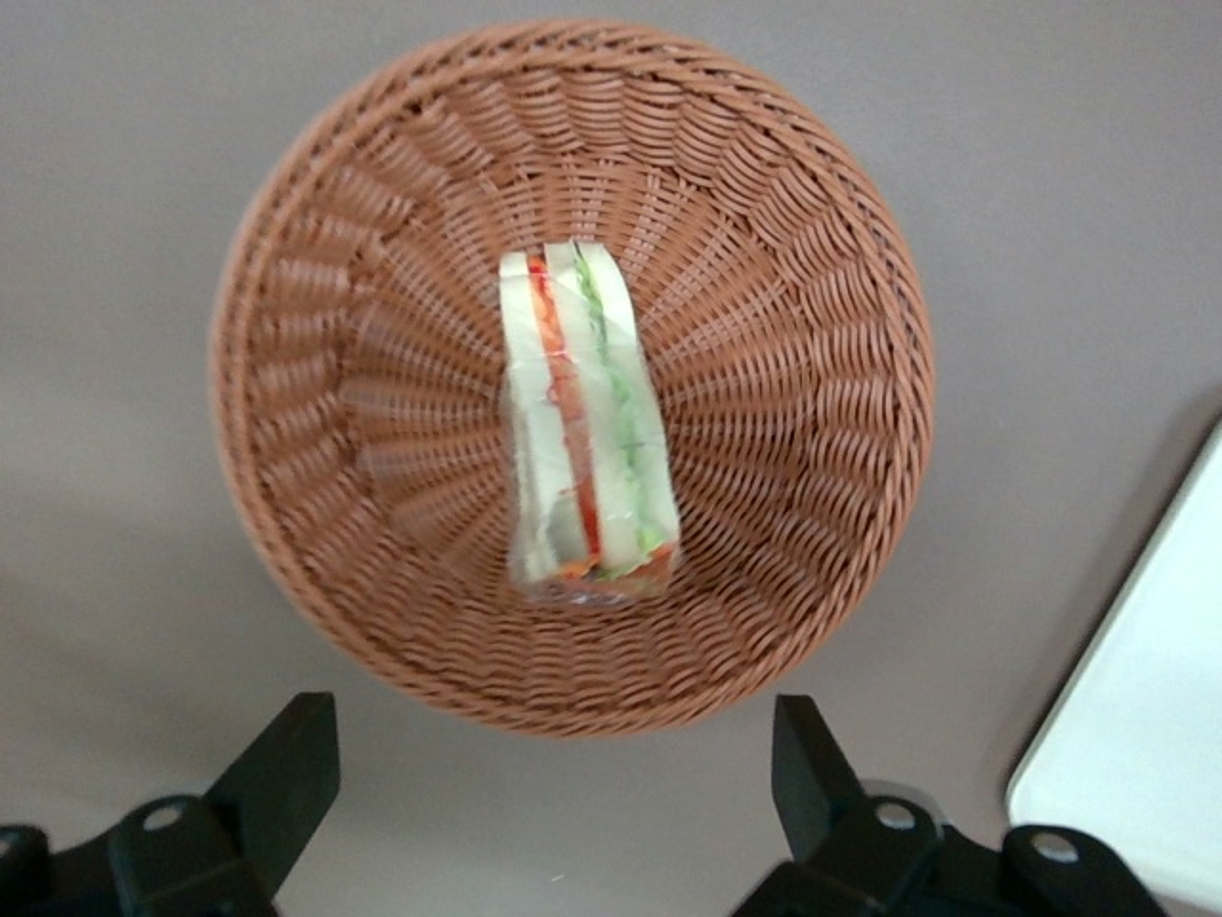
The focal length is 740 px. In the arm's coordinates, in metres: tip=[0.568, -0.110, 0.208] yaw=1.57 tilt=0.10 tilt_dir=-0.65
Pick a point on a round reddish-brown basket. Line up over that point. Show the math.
Round reddish-brown basket: pixel (802, 289)
Going straight down, the gripper lands at: (590, 577)
Gap right in the picture ≈ 0.084 m
Gap up in the picture ≈ 0.087 m
Picture right, in the arm's axes = (cos(yaw), sin(yaw)) = (cos(1.57), sin(1.57)) = (0.001, 1.000)
Picture up, in the arm's axes = (-sin(yaw), cos(yaw)) = (-1.000, 0.001)
Move = gap right × picture right + gap up × picture up = 0.084 × (0.001, 1.000) + 0.087 × (-1.000, 0.001) = (-0.087, 0.084) m
New position = tip + move = (0.568, -0.110) + (-0.087, 0.084) = (0.481, -0.026) m
Length of the move = √((-0.087)² + 0.084²) = 0.121 m
Lined up already (within 0.02 m)? 0.121 ≥ 0.02, so no
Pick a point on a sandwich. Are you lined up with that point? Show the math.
Sandwich: pixel (583, 449)
Going straight down, the gripper lands at: (590, 577)
Gap right in the picture ≈ -0.004 m
Gap up in the picture ≈ 0.036 m
Picture right, in the arm's axes = (cos(yaw), sin(yaw)) = (cos(1.57), sin(1.57)) = (0.001, 1.000)
Picture up, in the arm's axes = (-sin(yaw), cos(yaw)) = (-1.000, 0.001)
Move = gap right × picture right + gap up × picture up = -0.004 × (0.001, 1.000) + 0.036 × (-1.000, 0.001) = (-0.036, -0.004) m
New position = tip + move = (0.568, -0.110) + (-0.036, -0.004) = (0.532, -0.114) m
Length of the move = √((-0.036)² + (-0.004)²) = 0.036 m
Lined up (within 0.02 m)? 0.036 ≥ 0.02, so no
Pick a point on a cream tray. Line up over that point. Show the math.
Cream tray: pixel (1146, 747)
Going straight down, the gripper lands at: (590, 577)
Gap right in the picture ≈ 0.276 m
Gap up in the picture ≈ -0.147 m
Picture right, in the arm's axes = (cos(yaw), sin(yaw)) = (cos(1.57), sin(1.57)) = (0.001, 1.000)
Picture up, in the arm's axes = (-sin(yaw), cos(yaw)) = (-1.000, 0.001)
Move = gap right × picture right + gap up × picture up = 0.276 × (0.001, 1.000) + (-0.147) × (-1.000, 0.001) = (0.147, 0.276) m
New position = tip + move = (0.568, -0.110) + (0.147, 0.276) = (0.715, 0.166) m
Length of the move = √(0.147² + 0.276²) = 0.313 m
Lined up already (within 0.02 m)? 0.313 ≥ 0.02, so no
